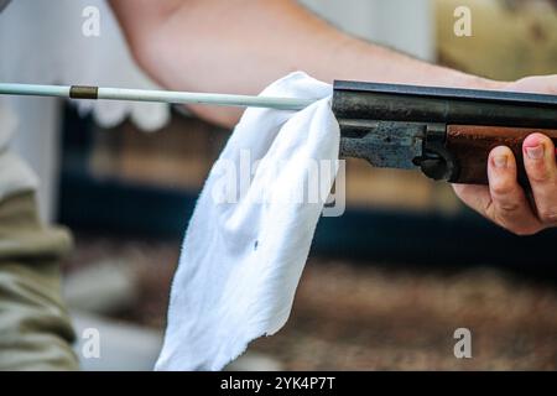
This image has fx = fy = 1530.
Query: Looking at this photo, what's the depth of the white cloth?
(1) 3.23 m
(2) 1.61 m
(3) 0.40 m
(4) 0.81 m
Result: (2)
